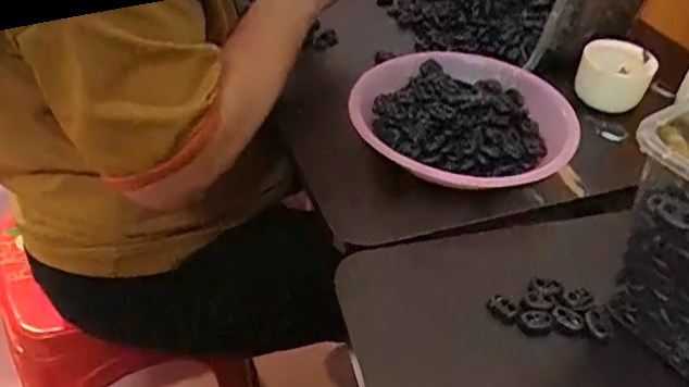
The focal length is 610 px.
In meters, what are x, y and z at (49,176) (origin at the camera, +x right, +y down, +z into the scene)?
(-0.262, -0.015, 0.546)

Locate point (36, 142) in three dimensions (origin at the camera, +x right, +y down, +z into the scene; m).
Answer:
(-0.242, -0.040, 0.483)

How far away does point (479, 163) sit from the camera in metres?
0.511

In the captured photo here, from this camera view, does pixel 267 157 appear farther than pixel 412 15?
No

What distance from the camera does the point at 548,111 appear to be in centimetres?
54.7

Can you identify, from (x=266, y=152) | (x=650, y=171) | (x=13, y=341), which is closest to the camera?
(x=650, y=171)

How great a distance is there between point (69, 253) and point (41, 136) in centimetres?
15.2

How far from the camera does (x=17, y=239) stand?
2.467 ft

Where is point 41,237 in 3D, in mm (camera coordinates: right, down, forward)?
(-280, 41, 568)

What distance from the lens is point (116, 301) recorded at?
650mm

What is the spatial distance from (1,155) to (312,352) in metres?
0.775

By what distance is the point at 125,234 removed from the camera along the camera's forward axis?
1.876 feet

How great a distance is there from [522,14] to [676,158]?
386 mm

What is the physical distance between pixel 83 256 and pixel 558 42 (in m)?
0.531

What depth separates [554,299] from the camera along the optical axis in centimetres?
42.2

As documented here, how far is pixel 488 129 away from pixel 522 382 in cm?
22.1

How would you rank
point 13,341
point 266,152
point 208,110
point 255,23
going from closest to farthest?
point 208,110
point 255,23
point 266,152
point 13,341

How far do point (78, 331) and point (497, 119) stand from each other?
51.0 cm

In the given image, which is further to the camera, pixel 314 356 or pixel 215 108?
pixel 314 356

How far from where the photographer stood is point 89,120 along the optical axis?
0.419 m

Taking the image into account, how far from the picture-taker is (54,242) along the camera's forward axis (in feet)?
1.856

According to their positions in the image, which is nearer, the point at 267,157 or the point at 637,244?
the point at 637,244

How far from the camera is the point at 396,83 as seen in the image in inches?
23.69
